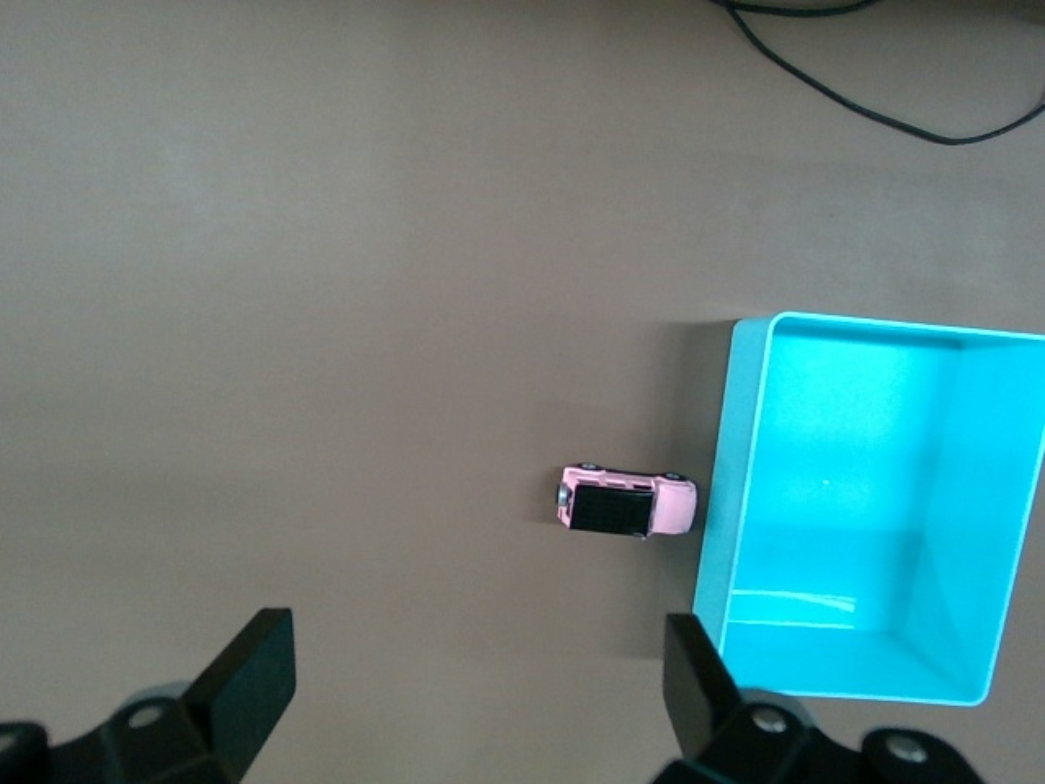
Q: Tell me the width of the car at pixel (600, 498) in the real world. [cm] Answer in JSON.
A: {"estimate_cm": 5.6}
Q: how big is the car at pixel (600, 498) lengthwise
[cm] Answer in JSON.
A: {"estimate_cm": 12.7}
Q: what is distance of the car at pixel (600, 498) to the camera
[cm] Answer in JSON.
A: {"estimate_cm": 55.2}
